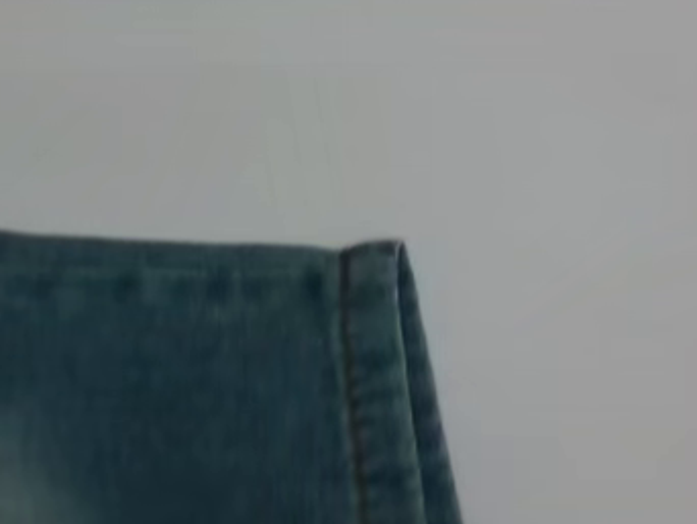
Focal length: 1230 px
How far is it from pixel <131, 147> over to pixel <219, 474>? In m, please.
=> Estimated: 0.128 m.
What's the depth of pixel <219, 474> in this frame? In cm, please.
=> About 32.2 cm from the camera.
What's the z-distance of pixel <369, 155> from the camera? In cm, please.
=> Close to 39.7 cm.
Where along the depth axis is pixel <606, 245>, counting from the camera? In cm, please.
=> It's about 37.2 cm away.
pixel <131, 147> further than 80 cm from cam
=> No.
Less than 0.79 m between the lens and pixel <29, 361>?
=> Yes.
